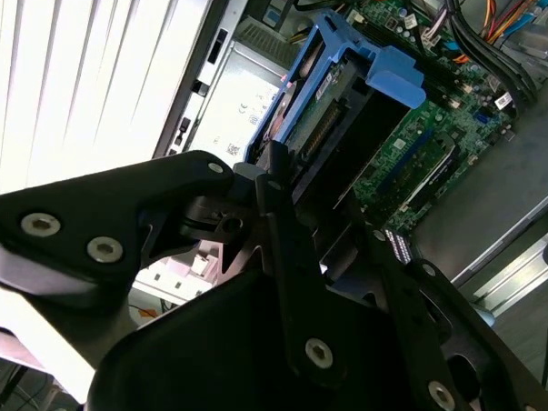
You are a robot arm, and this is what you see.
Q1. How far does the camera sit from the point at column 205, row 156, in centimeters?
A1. Around 11.1 cm

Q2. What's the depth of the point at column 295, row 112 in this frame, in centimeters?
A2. Around 15.8 cm

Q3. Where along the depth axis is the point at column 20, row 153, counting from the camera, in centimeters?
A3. Around 52.8 cm

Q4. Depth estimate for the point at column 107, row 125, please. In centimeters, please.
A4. Around 49.4 cm

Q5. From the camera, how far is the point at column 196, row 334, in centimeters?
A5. Around 6.6 cm

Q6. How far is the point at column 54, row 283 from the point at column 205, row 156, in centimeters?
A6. Around 5.8 cm

